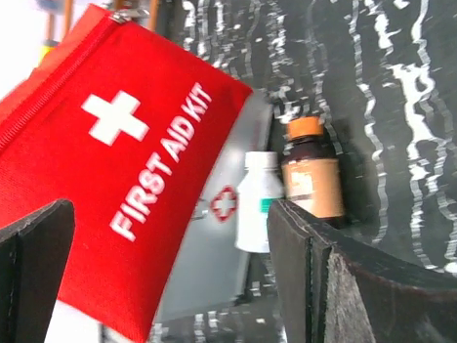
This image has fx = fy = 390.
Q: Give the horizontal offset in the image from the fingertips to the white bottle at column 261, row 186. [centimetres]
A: right: 7.8 cm
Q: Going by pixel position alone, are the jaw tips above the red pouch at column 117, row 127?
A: no
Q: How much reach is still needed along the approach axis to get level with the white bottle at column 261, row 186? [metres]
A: 0.135 m
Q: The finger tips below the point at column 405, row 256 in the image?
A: no
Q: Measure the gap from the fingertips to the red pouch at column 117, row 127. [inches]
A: 3.2 in
